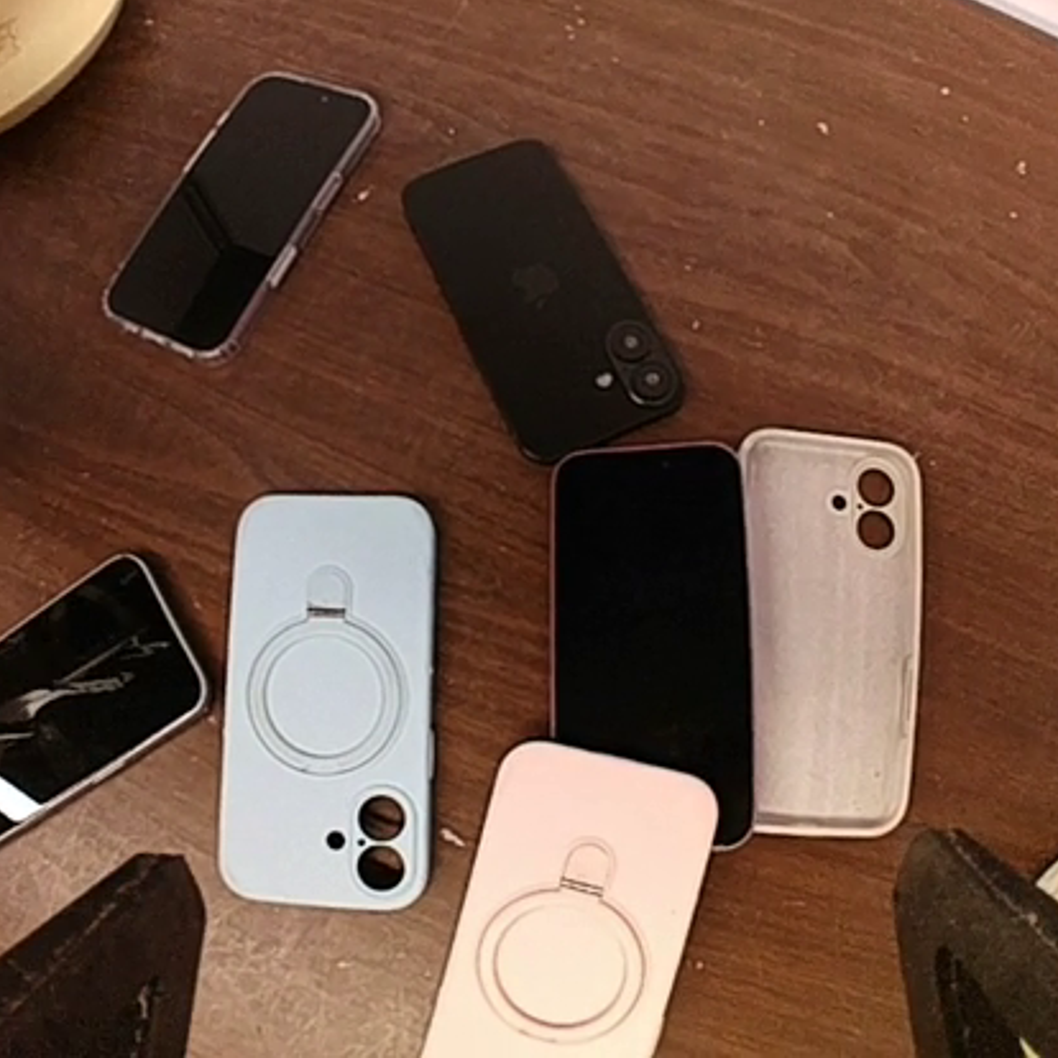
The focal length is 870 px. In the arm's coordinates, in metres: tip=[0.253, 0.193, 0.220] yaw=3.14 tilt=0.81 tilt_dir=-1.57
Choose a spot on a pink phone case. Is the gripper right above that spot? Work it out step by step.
Pink phone case: at (596, 842)
Going straight down, the gripper lands at: (551, 826)
Gap right in the picture ≈ 0.014 m
Gap up in the picture ≈ -0.006 m
Picture right, in the arm's axes = (cos(yaw), sin(yaw)) = (cos(3.14), sin(3.14)) = (-1.000, 0.002)
Picture up, in the arm's axes = (-sin(yaw), cos(yaw)) = (-0.002, -1.000)
Move = gap right × picture right + gap up × picture up = 0.014 × (-1.000, 0.002) + (-0.006) × (-0.002, -1.000) = (-0.014, 0.006) m
New position = tip + move = (0.253, 0.193) + (-0.014, 0.006) = (0.239, 0.199) m
Length of the move = √((-0.014)² + 0.006²) = 0.015 m
Lined up (within 0.02 m)? 0.015 < 0.02, so yes
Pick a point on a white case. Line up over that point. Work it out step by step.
White case: at (834, 599)
Going straight down, the gripper lands at: (551, 826)
Gap right in the picture ≈ 0.108 m
Gap up in the picture ≈ 0.077 m
Picture right, in the arm's axes = (cos(yaw), sin(yaw)) = (cos(3.14), sin(3.14)) = (-1.000, 0.002)
Picture up, in the arm's axes = (-sin(yaw), cos(yaw)) = (-0.002, -1.000)
Move = gap right × picture right + gap up × picture up = 0.108 × (-1.000, 0.002) + 0.077 × (-0.002, -1.000) = (-0.108, -0.077) m
New position = tip + move = (0.253, 0.193) + (-0.108, -0.077) = (0.145, 0.116) m
Length of the move = √((-0.108)² + (-0.077)²) = 0.133 m
Already lined up (within 0.02 m)? 0.133 ≥ 0.02, so no
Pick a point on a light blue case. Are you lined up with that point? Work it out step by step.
Light blue case: at (328, 693)
Going straight down, the gripper lands at: (551, 826)
Gap right in the picture ≈ -0.078 m
Gap up in the picture ≈ 0.046 m
Picture right, in the arm's axes = (cos(yaw), sin(yaw)) = (cos(3.14), sin(3.14)) = (-1.000, 0.002)
Picture up, in the arm's axes = (-sin(yaw), cos(yaw)) = (-0.002, -1.000)
Move = gap right × picture right + gap up × picture up = -0.078 × (-1.000, 0.002) + 0.046 × (-0.002, -1.000) = (0.078, -0.046) m
New position = tip + move = (0.253, 0.193) + (0.078, -0.046) = (0.331, 0.147) m
Length of the move = √(0.078² + (-0.046)²) = 0.091 m
Lined up (within 0.02 m)? 0.091 ≥ 0.02, so no
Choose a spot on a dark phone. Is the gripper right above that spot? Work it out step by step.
Dark phone: at (573, 356)
Going straight down, the gripper lands at: (551, 826)
Gap right in the picture ≈ 0.013 m
Gap up in the picture ≈ 0.177 m
Picture right, in the arm's axes = (cos(yaw), sin(yaw)) = (cos(3.14), sin(3.14)) = (-1.000, 0.002)
Picture up, in the arm's axes = (-sin(yaw), cos(yaw)) = (-0.002, -1.000)
Move = gap right × picture right + gap up × picture up = 0.013 × (-1.000, 0.002) + 0.177 × (-0.002, -1.000) = (-0.013, -0.177) m
New position = tip + move = (0.253, 0.193) + (-0.013, -0.177) = (0.240, 0.016) m
Length of the move = √((-0.013)² + (-0.177)²) = 0.177 m
Lined up (within 0.02 m)? 0.177 ≥ 0.02, so no
